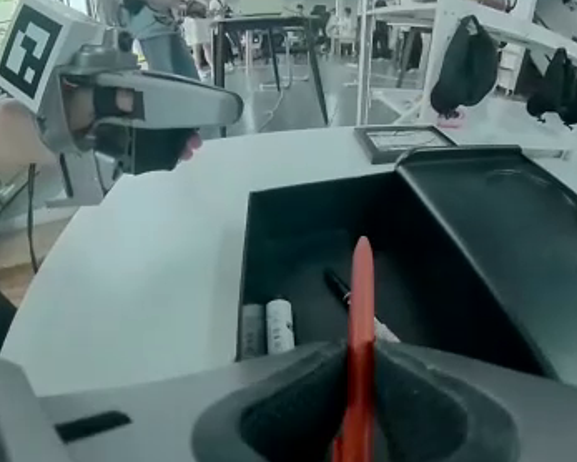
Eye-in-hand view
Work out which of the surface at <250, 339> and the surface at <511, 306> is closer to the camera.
the surface at <511, 306>
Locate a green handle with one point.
no green handle visible
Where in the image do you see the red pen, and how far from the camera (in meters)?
<358, 296>, 0.118 m
